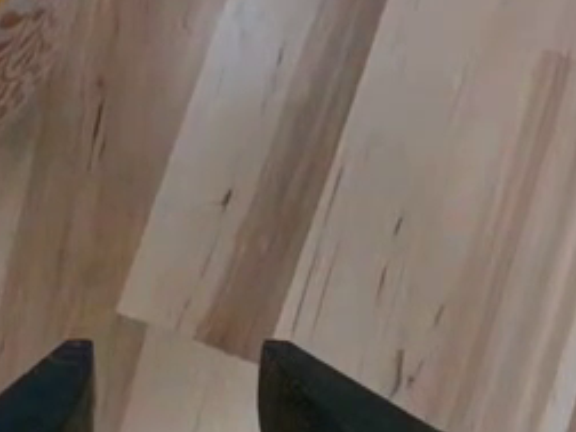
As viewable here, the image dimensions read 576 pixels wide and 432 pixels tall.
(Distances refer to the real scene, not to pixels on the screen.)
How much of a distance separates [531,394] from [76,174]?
0.471 feet

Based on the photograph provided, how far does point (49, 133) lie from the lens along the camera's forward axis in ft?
0.663

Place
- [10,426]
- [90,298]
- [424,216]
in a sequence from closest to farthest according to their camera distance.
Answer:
[10,426], [90,298], [424,216]

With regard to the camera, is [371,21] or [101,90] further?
[371,21]

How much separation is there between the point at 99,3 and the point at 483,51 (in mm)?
112

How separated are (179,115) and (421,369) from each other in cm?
10.0

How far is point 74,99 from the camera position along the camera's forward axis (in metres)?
0.205

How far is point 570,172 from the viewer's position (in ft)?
0.777

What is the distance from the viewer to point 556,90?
23.8cm

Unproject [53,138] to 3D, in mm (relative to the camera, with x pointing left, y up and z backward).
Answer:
(66, 22, -202)

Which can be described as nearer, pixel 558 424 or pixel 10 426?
pixel 10 426

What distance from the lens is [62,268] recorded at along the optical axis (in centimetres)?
20.0

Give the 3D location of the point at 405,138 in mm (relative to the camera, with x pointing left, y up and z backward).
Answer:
(-32, 22, -226)

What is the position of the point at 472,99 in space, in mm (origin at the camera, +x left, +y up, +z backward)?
(-51, 33, -232)

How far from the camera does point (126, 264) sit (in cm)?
20.4

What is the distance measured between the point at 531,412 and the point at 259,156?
0.106m

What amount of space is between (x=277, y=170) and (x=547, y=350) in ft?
0.304

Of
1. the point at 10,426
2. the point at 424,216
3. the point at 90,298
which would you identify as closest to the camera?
the point at 10,426

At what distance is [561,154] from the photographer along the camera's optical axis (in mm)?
237

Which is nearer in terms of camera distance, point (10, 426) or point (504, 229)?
point (10, 426)

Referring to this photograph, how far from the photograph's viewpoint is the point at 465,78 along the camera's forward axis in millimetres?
232

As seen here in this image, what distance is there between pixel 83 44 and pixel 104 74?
0.034 ft

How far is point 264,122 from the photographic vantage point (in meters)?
0.217
